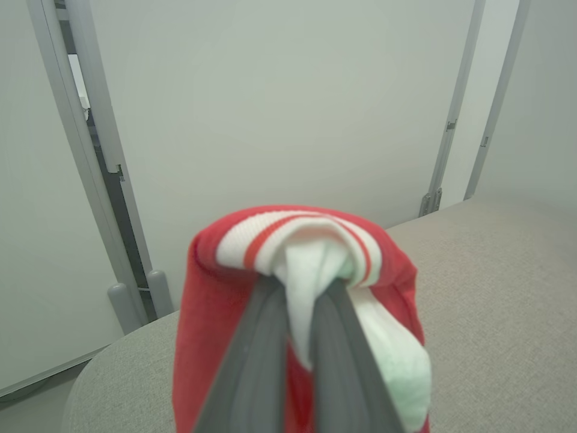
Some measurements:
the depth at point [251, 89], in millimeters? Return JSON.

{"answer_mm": 616}

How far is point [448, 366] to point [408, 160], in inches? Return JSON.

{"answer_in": 31.0}

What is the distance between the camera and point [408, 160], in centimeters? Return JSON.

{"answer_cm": 98.7}

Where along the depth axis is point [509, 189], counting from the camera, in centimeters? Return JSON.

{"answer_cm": 91.5}

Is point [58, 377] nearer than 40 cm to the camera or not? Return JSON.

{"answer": false}

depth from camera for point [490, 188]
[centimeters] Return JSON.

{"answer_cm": 98.5}

